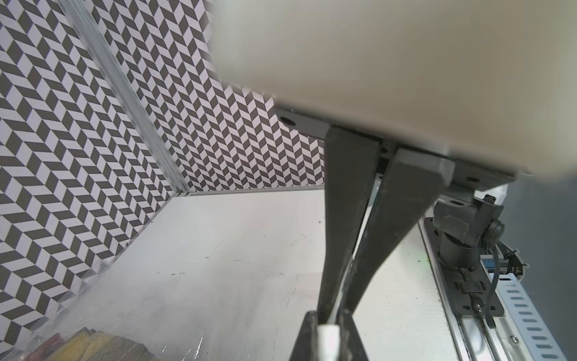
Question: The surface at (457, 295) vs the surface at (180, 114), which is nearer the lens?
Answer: surface at (457, 295)

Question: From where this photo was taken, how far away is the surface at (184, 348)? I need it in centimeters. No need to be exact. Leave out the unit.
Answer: 37

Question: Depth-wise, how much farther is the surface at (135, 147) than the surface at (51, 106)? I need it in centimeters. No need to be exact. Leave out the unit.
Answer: 17

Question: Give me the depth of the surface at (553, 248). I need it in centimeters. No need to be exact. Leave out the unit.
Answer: 35

